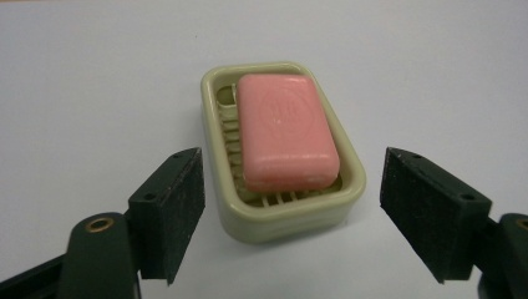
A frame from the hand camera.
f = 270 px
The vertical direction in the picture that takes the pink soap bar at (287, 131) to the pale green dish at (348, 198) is down.
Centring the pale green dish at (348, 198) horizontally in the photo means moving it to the left.
